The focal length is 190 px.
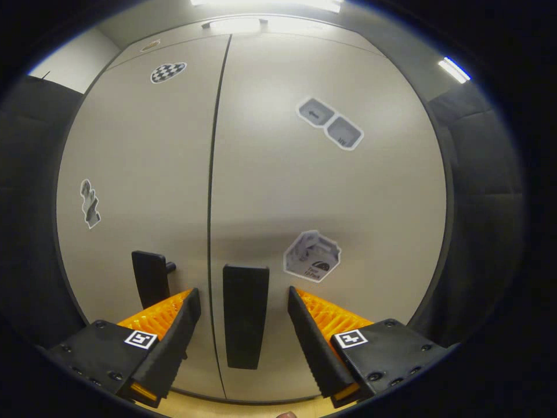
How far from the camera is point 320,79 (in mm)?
145

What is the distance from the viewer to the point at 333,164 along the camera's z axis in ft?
0.473

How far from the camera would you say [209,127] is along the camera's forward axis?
0.447 ft

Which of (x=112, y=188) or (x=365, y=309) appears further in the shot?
(x=365, y=309)

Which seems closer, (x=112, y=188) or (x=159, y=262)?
(x=159, y=262)

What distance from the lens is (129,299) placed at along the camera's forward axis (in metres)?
0.127

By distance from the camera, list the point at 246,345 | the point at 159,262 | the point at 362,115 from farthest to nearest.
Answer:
the point at 362,115 → the point at 246,345 → the point at 159,262

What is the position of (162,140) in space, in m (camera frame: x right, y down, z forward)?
(-0.100, -0.072, 0.132)

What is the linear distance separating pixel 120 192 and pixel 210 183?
0.093 meters

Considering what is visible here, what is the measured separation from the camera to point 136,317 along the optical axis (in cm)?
6.9

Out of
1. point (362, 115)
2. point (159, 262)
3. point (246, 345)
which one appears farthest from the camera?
point (362, 115)

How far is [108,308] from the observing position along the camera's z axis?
0.122 meters

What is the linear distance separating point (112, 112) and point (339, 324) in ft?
1.024

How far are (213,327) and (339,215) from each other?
0.532 feet

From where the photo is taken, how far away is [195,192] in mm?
135

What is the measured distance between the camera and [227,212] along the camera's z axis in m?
0.137

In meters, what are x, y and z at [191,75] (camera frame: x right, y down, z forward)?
(-0.083, -0.165, 0.135)

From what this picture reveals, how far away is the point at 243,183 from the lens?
13.9cm

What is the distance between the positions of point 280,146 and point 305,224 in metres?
0.073

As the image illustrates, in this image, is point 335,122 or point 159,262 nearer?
point 159,262

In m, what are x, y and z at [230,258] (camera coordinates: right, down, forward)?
(-0.037, 0.044, 0.137)

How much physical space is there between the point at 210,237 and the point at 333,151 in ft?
0.416

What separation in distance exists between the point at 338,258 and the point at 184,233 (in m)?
0.128
